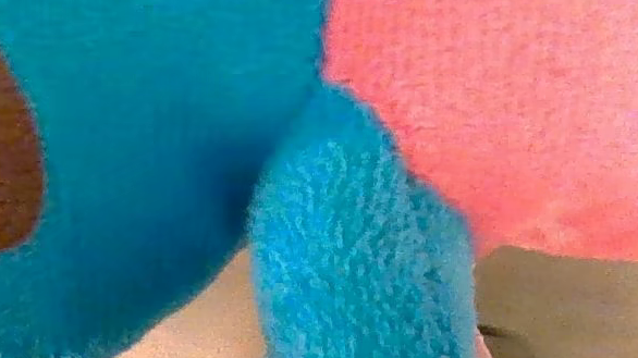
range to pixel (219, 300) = 63.5 centimeters
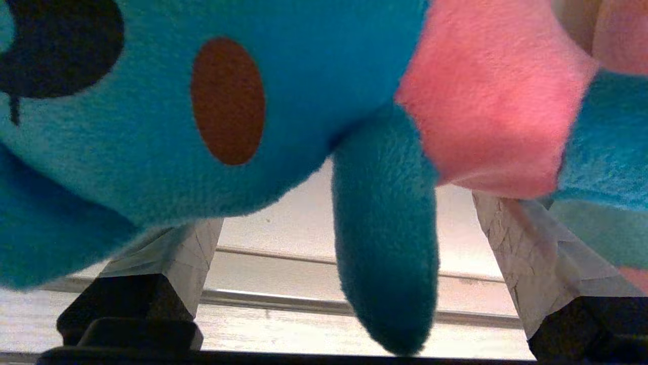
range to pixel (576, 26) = 14.8 centimeters
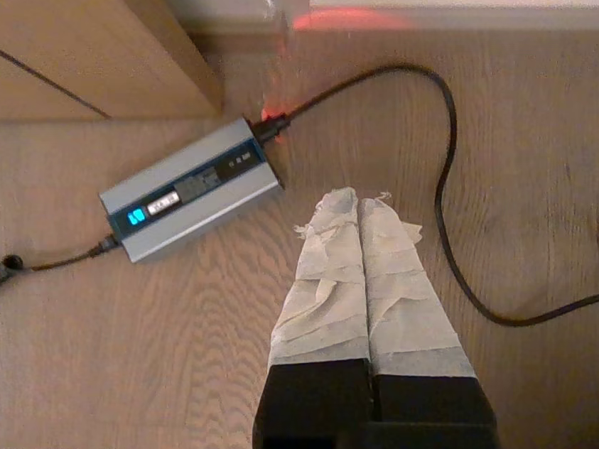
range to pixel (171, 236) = 57.9 centimeters
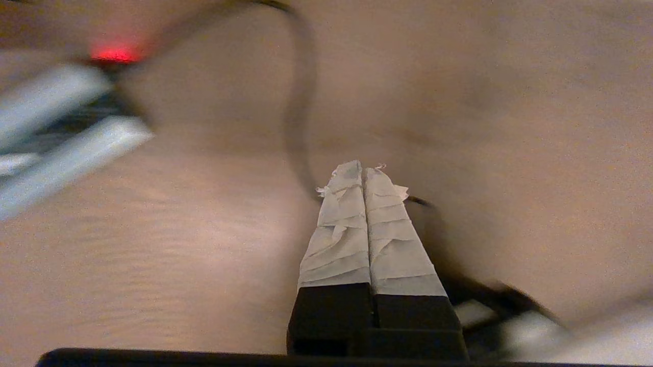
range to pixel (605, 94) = 78.6 centimeters
